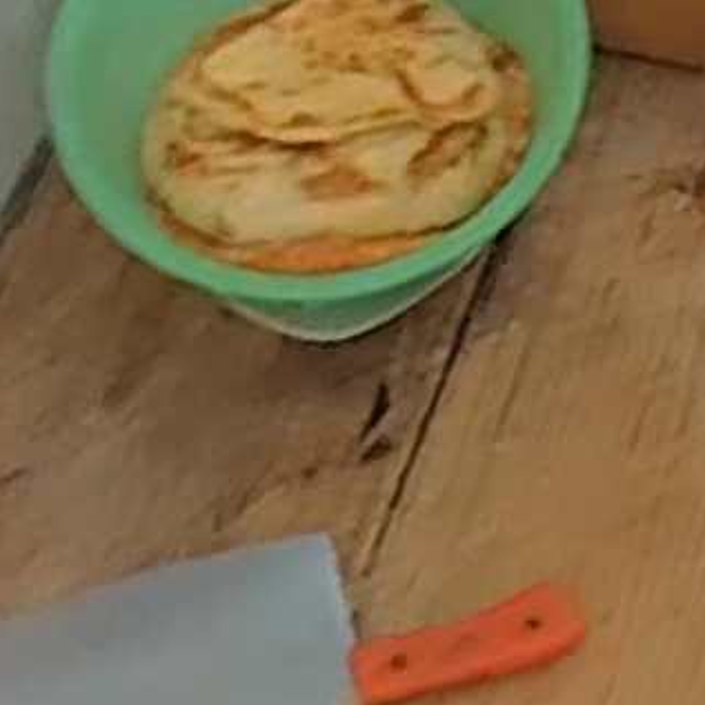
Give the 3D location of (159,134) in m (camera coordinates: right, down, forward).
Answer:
(-0.087, -0.098, 0.688)

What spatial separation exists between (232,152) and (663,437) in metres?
0.229

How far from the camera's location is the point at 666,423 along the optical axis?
0.667 meters

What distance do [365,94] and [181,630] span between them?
245mm

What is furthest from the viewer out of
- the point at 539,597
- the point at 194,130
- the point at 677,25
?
the point at 677,25

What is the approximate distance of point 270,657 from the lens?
2.047 feet

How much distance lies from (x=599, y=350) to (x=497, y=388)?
0.051 m

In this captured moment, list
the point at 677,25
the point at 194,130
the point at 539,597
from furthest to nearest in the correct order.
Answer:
the point at 677,25, the point at 194,130, the point at 539,597

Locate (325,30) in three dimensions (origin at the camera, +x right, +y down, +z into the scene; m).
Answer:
(-0.012, -0.147, 0.690)

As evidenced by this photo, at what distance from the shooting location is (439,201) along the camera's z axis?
2.114ft

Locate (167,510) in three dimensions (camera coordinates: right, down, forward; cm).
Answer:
(-8.3, 7.1, 68.0)

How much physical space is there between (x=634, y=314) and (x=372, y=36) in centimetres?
17.6

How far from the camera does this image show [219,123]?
2.195 feet

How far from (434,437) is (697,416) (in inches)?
4.70

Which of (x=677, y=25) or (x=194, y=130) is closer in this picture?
(x=194, y=130)

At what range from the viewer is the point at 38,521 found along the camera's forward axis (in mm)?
683

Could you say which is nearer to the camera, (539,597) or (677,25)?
(539,597)

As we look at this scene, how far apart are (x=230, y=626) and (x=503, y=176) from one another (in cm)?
22.6

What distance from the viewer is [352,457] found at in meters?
0.679

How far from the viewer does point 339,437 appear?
0.685 m

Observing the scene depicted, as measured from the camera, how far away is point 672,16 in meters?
0.761

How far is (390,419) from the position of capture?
687 millimetres

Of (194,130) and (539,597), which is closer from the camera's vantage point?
(539,597)
